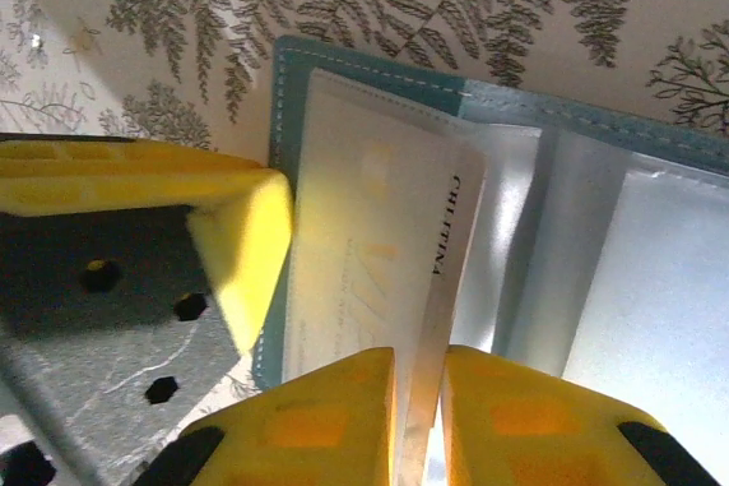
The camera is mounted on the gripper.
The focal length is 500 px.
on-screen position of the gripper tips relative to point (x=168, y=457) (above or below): above
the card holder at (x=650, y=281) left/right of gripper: right
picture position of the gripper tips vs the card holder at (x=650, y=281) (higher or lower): lower
